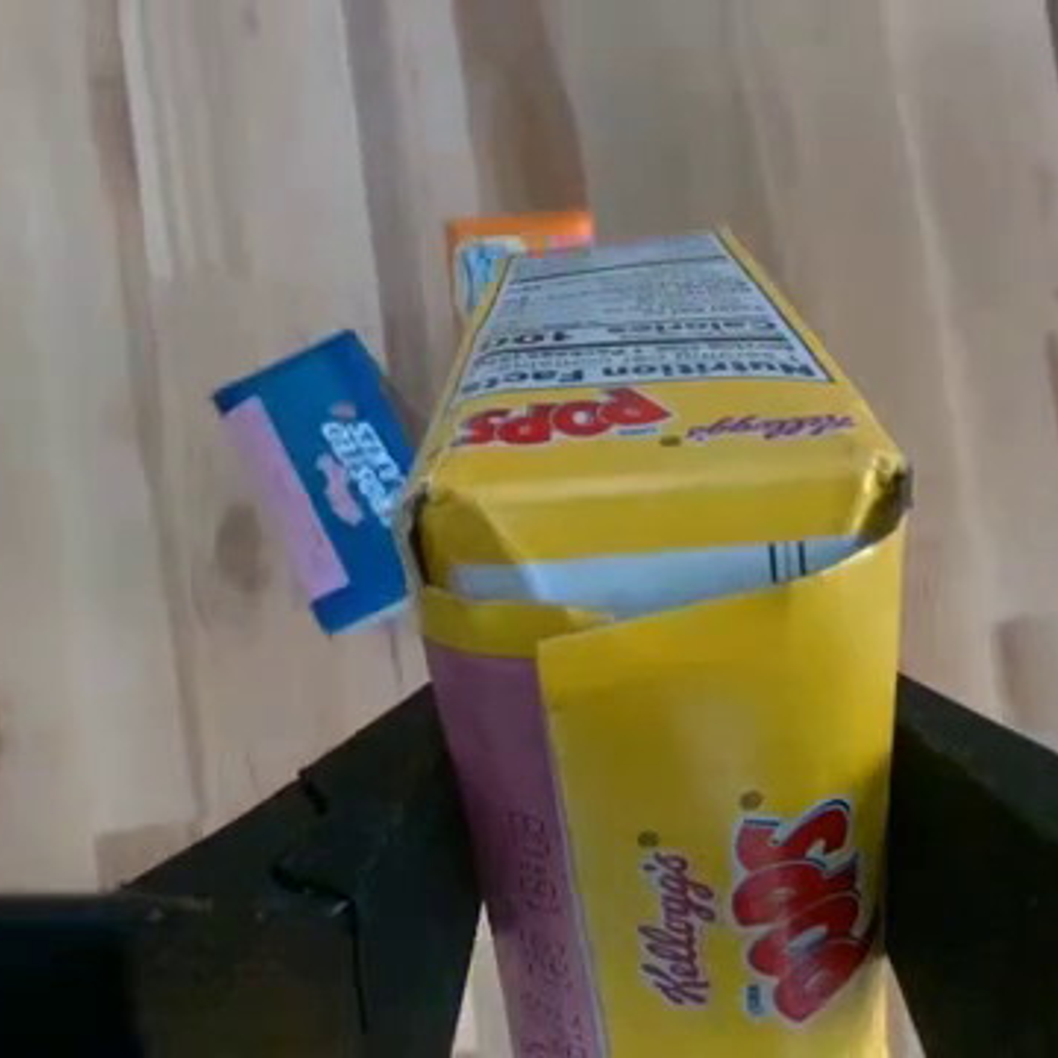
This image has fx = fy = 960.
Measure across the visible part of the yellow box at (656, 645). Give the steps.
Real size ≈ 3.7 cm
Opposite edges: (427, 645), (897, 645)
Size in the image = 897 − 427 = 470 px
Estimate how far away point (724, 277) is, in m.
0.122
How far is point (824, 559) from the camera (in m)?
0.068
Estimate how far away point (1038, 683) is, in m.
0.383
